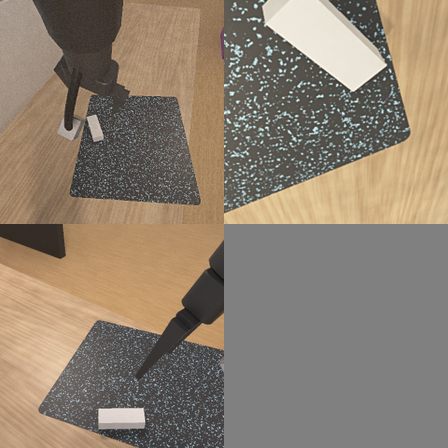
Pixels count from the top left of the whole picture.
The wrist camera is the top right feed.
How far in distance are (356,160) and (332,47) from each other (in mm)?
159

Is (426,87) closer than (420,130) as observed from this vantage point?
Yes

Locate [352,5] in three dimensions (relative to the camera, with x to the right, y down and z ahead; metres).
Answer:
(0.010, -0.068, 0.221)

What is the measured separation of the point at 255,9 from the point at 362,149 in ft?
0.582

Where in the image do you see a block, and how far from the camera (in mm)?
(322, 32), 206 mm

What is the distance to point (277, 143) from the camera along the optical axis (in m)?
0.299

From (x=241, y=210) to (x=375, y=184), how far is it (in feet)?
0.485

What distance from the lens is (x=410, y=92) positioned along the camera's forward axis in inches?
11.61

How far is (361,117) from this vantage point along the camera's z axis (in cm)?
30.2

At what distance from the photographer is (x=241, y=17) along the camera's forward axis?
20.8 centimetres

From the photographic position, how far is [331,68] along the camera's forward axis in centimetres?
22.8

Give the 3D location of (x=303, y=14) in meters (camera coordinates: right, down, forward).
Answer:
(-0.018, -0.055, 0.195)

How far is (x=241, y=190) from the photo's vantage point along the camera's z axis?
335 mm

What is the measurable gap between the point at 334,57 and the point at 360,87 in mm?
60

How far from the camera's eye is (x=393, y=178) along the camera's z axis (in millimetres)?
391

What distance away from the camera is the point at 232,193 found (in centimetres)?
33.6
